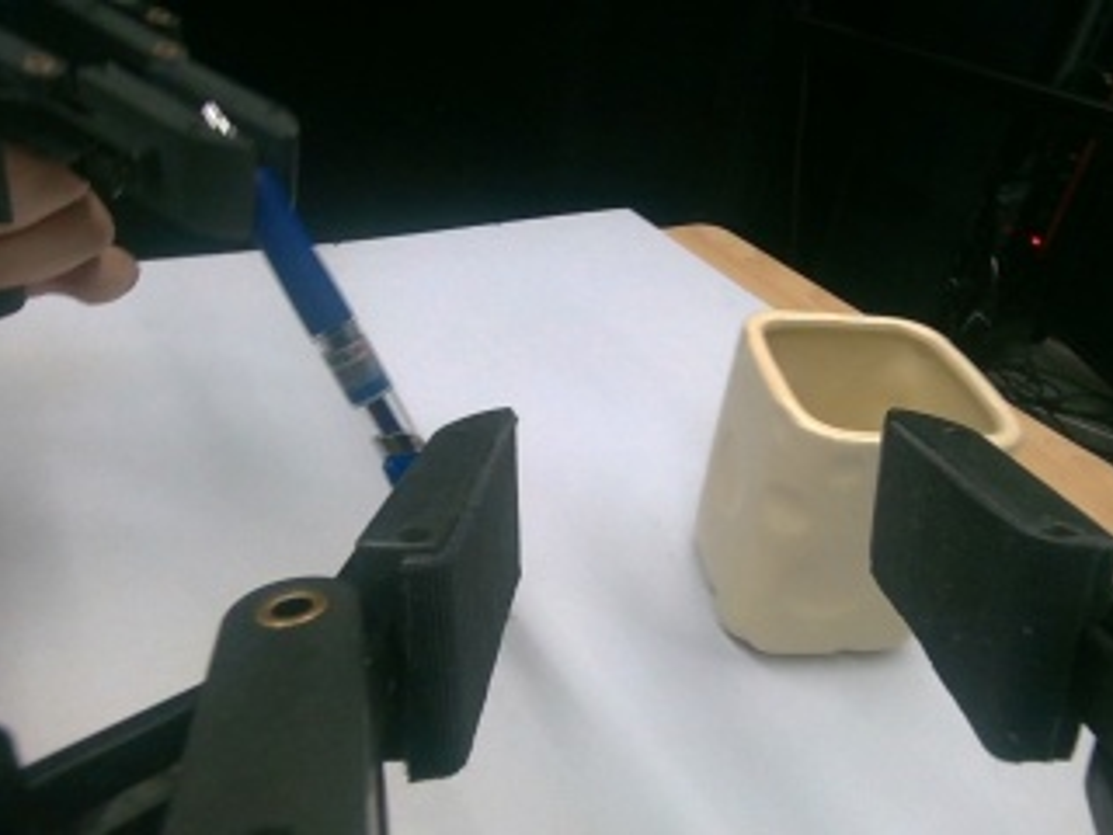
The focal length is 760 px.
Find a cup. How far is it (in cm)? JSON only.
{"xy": [829, 370], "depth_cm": 30.0}
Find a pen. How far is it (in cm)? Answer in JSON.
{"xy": [304, 280], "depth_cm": 17.9}
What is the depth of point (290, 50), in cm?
103.2
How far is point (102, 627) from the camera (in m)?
0.255
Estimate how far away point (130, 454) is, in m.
0.324
